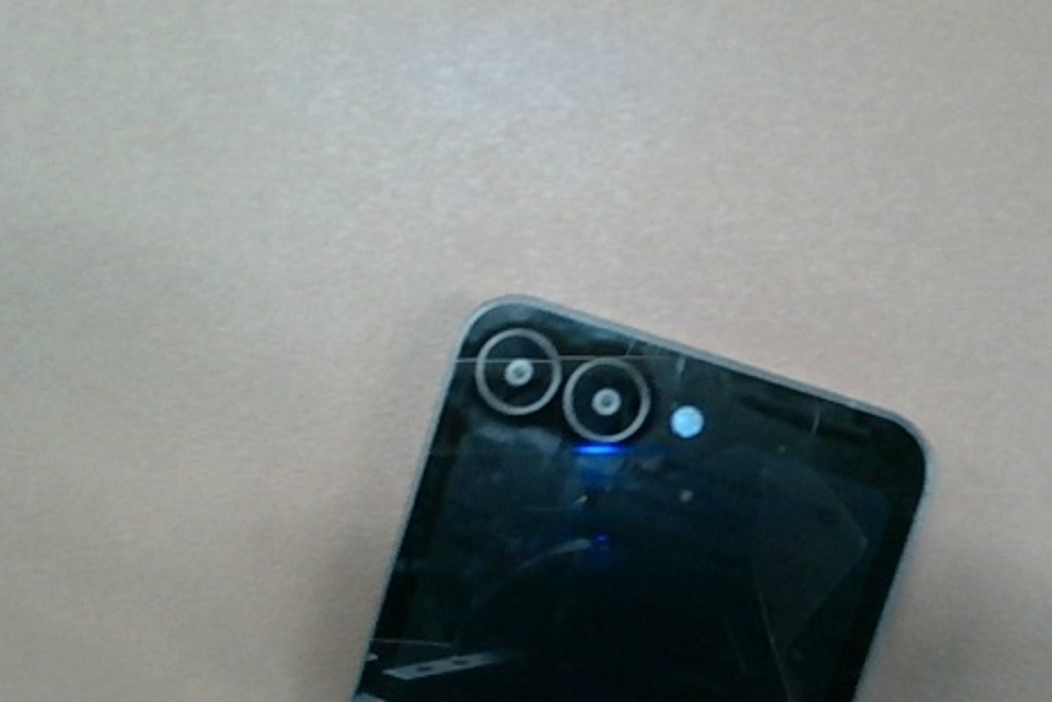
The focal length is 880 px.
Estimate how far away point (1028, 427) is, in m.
0.140
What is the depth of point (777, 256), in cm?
14.0
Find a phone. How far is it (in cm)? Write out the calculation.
Location: (638, 602)
Edges: (402, 543), (854, 692)
Span in the image = sqrt((854 - 402)^2 + (692 - 543)^2) = 476 px
True span: about 7.4 cm
Depth = focal length * true span / span in the image = 880 * 7.4 / 476 = 13.7 cm
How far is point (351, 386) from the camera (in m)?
0.144
